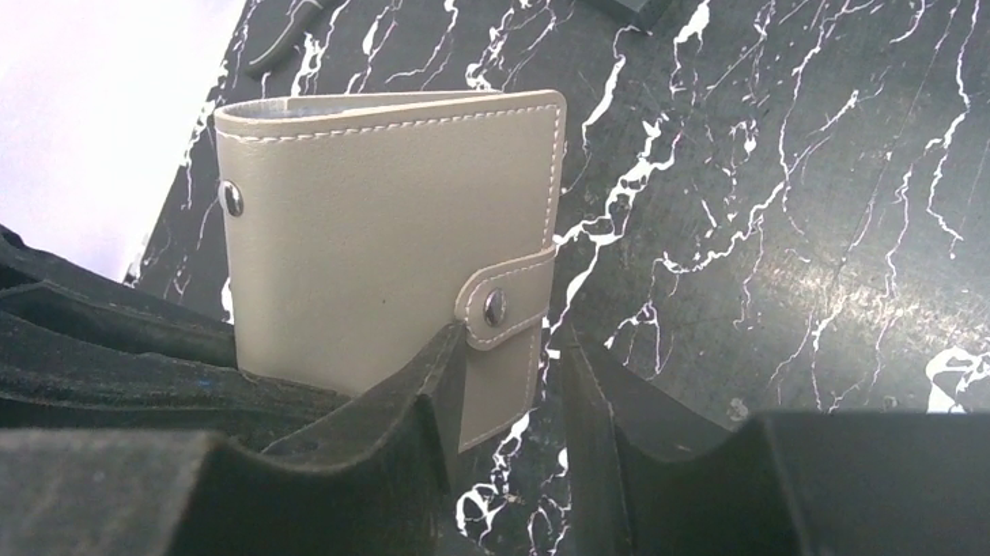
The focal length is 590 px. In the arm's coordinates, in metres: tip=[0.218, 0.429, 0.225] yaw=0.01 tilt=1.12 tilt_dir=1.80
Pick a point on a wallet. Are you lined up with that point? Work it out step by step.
Wallet: pixel (389, 190)
Spot straight below the gripper: (535, 340)
Error right in the image ≈ -0.011 m
Error up in the image ≈ 0.027 m
Image right, in the arm's axes = (cos(yaw), sin(yaw)) = (cos(0.01), sin(0.01)) = (1.000, 0.010)
Image up, in the arm's axes = (-sin(yaw), cos(yaw)) = (-0.010, 1.000)
Move = error right × image right + error up × image up = -0.011 × (1.000, 0.010) + 0.027 × (-0.010, 1.000) = (-0.011, 0.027) m
Goal = tip + move = (0.218, 0.429) + (-0.011, 0.027) = (0.207, 0.456) m
Distance to move = √((-0.011)² + 0.027²) = 0.029 m
Lined up (within 0.02 m)? 0.029 ≥ 0.02, so no
